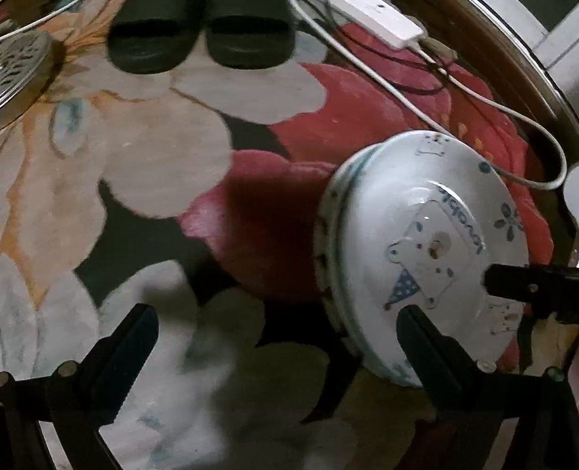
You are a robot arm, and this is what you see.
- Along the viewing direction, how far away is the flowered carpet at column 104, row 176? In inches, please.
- Around 7.3 in
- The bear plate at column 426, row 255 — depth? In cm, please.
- Around 19.8 cm
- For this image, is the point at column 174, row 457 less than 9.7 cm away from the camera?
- No
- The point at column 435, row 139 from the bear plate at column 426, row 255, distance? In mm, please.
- Around 89 mm
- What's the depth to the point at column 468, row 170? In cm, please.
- Around 20.4 cm
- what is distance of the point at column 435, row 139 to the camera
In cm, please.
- Around 19.3 cm
